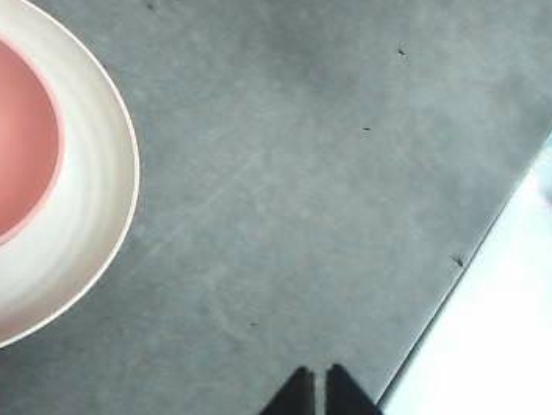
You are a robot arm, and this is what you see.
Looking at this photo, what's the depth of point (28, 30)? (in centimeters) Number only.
29.7
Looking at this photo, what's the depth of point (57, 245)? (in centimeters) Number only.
28.7
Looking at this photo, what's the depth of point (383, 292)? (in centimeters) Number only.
42.3
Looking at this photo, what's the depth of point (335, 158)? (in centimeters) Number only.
45.0
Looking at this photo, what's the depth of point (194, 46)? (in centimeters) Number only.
44.0
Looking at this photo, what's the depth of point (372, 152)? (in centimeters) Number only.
46.6
